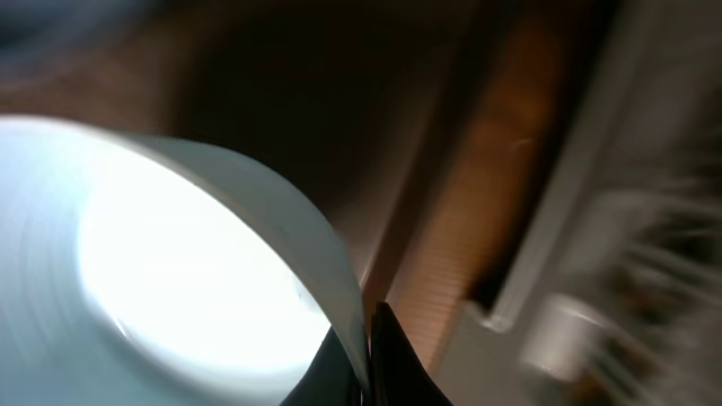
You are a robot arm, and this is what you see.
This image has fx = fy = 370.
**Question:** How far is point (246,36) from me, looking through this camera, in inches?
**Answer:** 6.0 inches

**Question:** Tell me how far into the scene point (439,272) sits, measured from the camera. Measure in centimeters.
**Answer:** 18.4 centimeters

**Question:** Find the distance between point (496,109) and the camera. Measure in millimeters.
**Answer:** 164 millimeters

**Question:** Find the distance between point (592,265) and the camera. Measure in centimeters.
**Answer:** 18.0 centimeters

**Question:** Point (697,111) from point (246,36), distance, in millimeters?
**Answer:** 201 millimeters

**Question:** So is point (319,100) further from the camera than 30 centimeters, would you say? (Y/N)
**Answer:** N

